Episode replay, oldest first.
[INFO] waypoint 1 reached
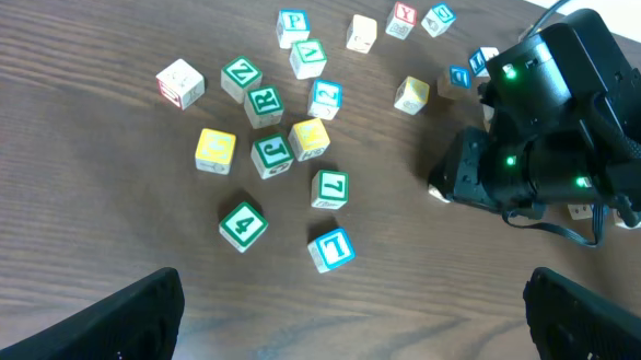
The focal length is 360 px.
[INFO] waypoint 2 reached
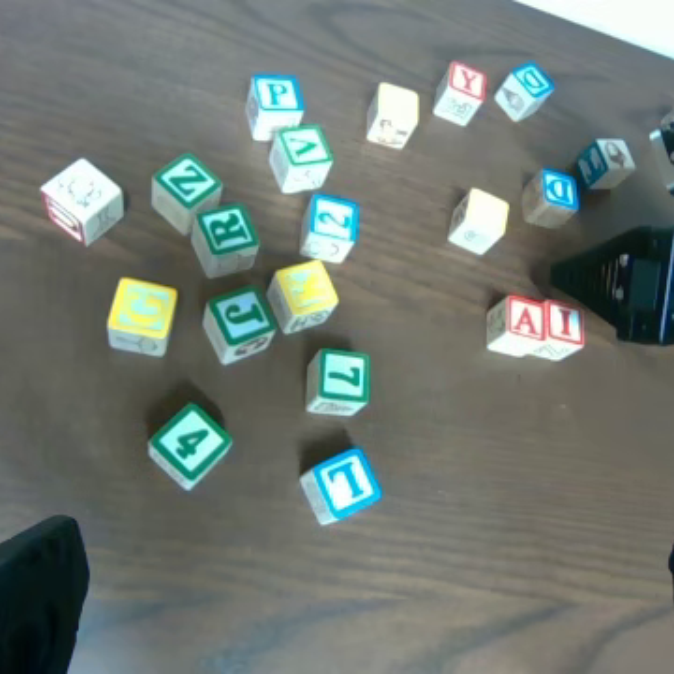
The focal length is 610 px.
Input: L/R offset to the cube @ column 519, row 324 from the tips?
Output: right: 3.7 inches
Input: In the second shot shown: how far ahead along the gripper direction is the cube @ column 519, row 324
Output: 11.4 inches
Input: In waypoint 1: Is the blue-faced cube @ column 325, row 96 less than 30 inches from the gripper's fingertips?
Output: yep
